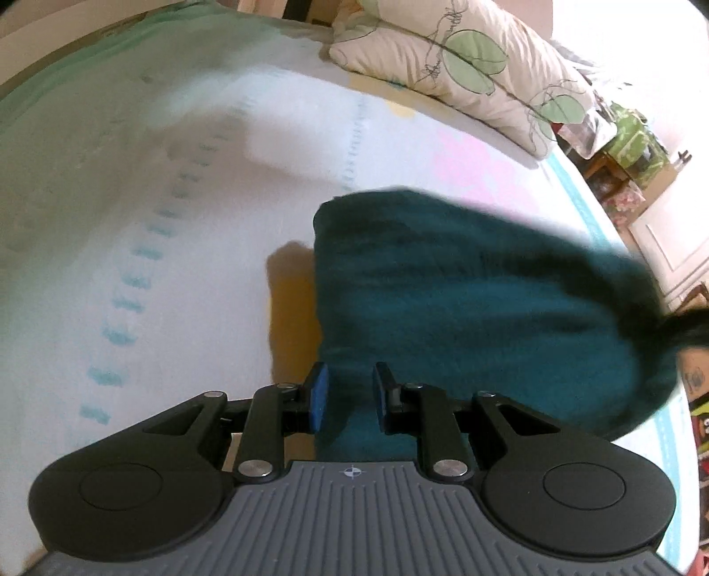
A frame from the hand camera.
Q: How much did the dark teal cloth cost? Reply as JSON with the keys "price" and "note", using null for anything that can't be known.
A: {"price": null, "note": "The photo doesn't show what the cloth cost."}
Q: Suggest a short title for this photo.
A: Handling cloth over a bed
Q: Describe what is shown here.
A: A black gripper faces a piece of dark cloth held up over a bed with a pale patterned sheet, with leaf-print pillows at the far end.
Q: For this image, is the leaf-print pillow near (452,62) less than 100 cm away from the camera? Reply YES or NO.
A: YES
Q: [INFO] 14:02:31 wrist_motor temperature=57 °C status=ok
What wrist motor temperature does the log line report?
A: 57 °C
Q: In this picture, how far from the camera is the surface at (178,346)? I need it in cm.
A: 18.3 cm
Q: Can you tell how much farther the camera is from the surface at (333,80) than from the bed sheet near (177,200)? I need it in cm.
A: 25.0 cm
